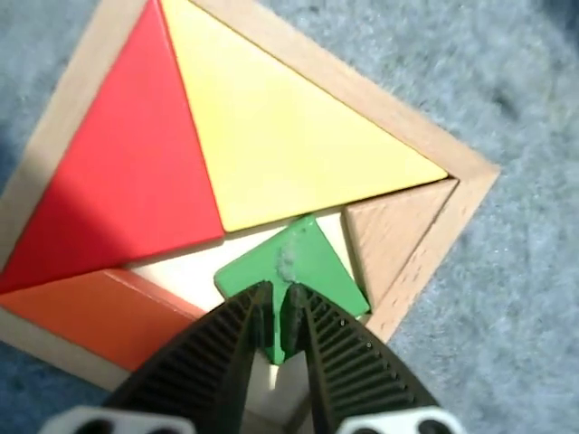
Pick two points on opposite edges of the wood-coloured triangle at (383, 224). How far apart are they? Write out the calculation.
Real span ≈ 2.4 cm
Edges: (353, 204), (416, 245)
Apparent span = sqrt((416 - 353)^2 + (245 - 204)^2) = 75 px
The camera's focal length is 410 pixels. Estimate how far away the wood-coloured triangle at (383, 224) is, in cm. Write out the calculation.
Distance from the camera = focal length * real span / apparent span = 410 * 2.4 / 75 = 13.1 cm
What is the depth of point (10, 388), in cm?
13.1
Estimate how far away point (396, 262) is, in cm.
12.7
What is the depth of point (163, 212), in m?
0.117
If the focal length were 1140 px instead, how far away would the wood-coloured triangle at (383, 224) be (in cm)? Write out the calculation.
Distance from the camera = focal length * real span / apparent span = 1140 * 2.4 / 75 = 36.5 cm
